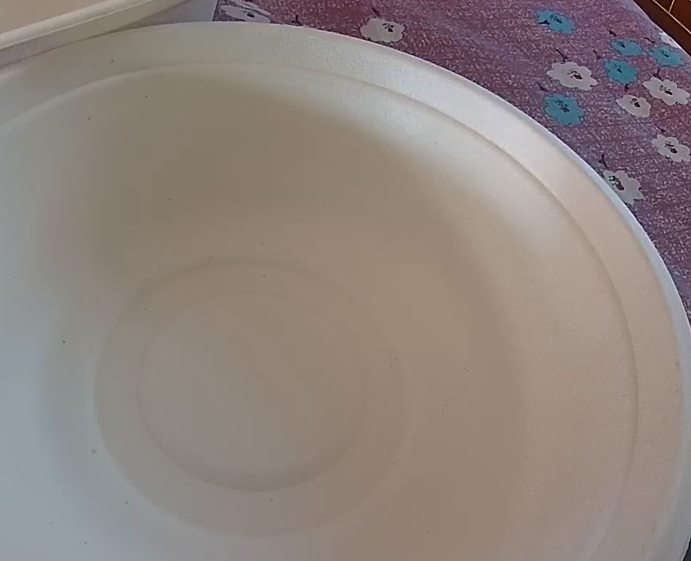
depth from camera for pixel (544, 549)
Pixel (544, 549) appears at a camera distance of 7.4 centimetres.
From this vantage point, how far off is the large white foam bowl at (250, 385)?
The large white foam bowl at (250, 385) sits 11.1 centimetres from the camera.
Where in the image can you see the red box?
This photo doesn't show any red box.
